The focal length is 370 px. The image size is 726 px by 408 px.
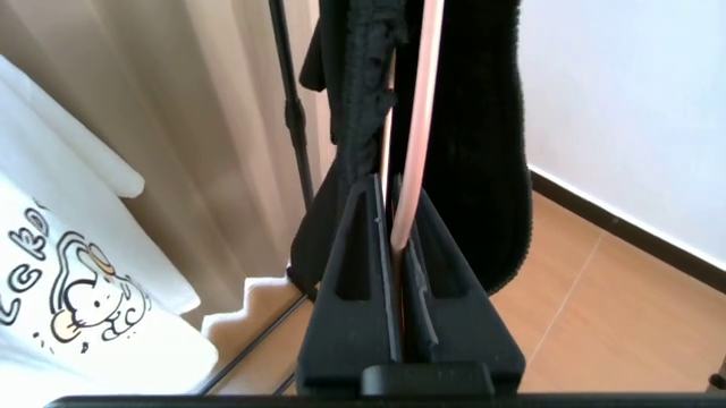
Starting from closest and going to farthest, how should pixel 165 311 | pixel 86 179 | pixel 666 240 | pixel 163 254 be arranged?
pixel 86 179
pixel 165 311
pixel 163 254
pixel 666 240

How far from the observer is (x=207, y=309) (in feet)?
3.640

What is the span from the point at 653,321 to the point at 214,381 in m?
1.394

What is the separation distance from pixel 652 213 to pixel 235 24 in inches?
55.85

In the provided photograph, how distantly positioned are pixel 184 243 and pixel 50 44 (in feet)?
1.516

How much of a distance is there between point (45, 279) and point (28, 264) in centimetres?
3.0

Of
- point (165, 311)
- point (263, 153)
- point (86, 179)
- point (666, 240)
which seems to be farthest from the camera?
point (666, 240)

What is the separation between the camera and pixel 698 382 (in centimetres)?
107.2

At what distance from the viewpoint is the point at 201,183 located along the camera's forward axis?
869mm

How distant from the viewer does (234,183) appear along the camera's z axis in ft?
2.964

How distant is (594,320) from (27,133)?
4.813ft

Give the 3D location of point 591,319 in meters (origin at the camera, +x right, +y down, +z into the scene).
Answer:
(0.751, 0.373, 1.200)

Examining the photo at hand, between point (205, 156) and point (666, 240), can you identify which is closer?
point (205, 156)

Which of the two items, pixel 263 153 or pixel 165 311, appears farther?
pixel 263 153

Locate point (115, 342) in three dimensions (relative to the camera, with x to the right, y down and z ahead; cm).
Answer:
(-35.6, 19.8, 52.2)

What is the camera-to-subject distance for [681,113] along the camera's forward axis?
1033 millimetres

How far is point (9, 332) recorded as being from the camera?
0.358 meters

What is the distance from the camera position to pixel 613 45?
104.8cm

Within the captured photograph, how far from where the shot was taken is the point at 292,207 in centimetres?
119.2

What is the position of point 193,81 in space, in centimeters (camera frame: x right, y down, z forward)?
(-30.7, -22.6, 66.2)

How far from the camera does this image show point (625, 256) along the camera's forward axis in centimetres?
134.3

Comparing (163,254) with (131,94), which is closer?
(131,94)

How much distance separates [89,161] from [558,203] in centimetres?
154.3
